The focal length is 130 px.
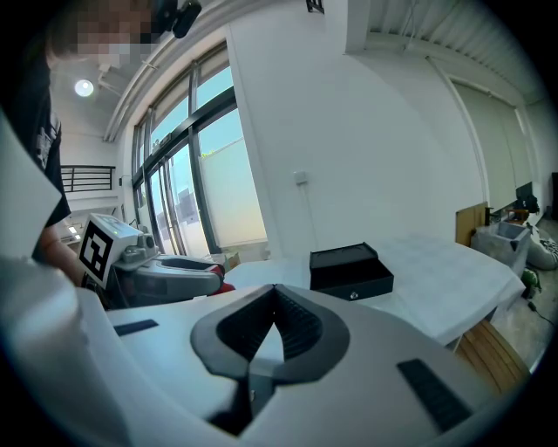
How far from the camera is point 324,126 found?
0.812 meters

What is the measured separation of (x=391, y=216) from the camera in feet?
2.527

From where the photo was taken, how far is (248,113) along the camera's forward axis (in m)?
0.949

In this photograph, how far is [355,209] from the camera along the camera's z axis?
843mm

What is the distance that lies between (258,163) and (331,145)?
0.563m

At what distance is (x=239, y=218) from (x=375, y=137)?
4.848 ft

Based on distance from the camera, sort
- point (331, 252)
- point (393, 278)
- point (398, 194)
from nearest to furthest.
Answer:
1. point (393, 278)
2. point (331, 252)
3. point (398, 194)

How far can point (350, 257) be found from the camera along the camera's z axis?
427 mm

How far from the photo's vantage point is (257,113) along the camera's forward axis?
931 millimetres

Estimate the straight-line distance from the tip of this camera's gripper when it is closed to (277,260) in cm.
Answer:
69.2

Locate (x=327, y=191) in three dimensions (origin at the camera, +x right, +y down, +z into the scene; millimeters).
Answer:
(342, -206, 883)

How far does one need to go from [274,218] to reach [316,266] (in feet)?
2.035

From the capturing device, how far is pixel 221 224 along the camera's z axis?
1.561 meters

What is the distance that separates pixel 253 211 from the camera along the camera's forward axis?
1.410 meters

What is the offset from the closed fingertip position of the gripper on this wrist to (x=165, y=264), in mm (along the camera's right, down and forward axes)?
(-162, 11, 49)

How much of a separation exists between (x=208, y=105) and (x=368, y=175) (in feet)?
6.695

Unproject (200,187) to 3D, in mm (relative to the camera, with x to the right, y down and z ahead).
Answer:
(-1010, -433, 1527)

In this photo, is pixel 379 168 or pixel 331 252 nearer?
pixel 331 252

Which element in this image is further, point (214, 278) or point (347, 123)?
point (347, 123)

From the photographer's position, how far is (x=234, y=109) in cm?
133.5

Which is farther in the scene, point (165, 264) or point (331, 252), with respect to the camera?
point (331, 252)

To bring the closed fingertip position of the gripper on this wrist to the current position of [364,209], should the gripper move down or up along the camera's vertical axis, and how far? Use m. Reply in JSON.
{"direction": "up", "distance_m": 0.130}

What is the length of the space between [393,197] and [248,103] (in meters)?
1.418

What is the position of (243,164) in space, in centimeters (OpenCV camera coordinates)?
(-38.5, -62.3, 136.8)

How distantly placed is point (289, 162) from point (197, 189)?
4.263ft

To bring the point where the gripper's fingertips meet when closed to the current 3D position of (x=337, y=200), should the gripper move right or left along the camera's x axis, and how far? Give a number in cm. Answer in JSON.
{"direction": "right", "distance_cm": 42.1}

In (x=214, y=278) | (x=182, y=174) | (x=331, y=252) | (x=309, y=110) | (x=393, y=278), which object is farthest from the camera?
(x=182, y=174)
